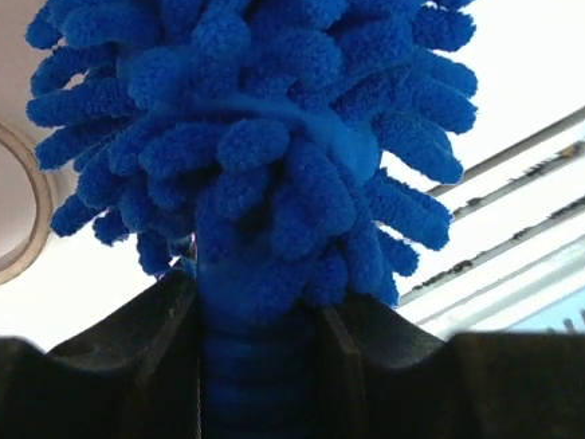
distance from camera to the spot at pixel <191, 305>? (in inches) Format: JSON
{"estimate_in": 3.9}
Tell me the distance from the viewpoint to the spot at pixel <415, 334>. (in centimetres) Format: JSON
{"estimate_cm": 8.4}
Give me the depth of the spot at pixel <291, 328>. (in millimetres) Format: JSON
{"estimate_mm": 104}
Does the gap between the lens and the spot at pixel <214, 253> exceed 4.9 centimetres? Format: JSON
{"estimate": true}
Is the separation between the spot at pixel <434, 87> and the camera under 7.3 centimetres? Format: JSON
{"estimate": false}
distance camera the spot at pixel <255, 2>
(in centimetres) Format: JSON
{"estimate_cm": 9.3}
